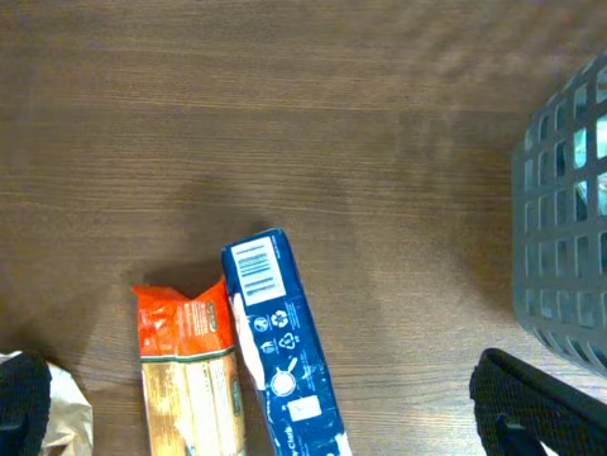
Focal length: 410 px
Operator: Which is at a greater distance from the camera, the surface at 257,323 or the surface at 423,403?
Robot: surface at 423,403
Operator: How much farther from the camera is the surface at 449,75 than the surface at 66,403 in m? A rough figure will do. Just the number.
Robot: 0.07
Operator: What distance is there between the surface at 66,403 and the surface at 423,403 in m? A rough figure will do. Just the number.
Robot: 0.32
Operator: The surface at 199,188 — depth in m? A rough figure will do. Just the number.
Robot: 0.39
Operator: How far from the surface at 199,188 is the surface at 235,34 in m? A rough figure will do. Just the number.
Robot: 0.16
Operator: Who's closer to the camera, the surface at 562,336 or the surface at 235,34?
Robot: surface at 562,336
